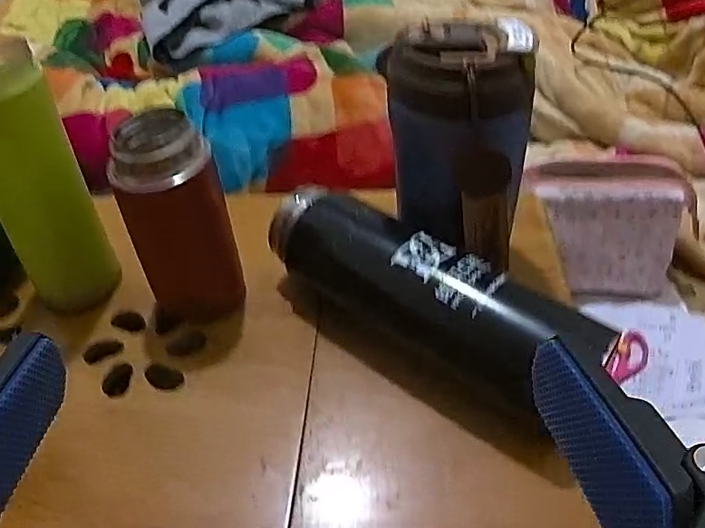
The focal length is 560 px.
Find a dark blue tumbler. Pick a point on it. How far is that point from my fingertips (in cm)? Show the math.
Where the fingertips would meet: pixel (298, 338), depth ≈ 12.9 cm
Dark blue tumbler: pixel (459, 79), depth ≈ 26.1 cm
Ahead = object depth - fingertip depth = 26.1 - 12.9 = 13.2 cm
Right of the fingertips ≈ 8.0 cm
Down from the fingertips ≈ -8.8 cm
Distance = √(ahead² + right² + down²) = √(13.2² + 8.0² + (-8.8)²) = 17.8 cm
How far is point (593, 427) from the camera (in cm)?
8.5
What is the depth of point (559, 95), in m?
0.616
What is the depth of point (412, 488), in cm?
23.9
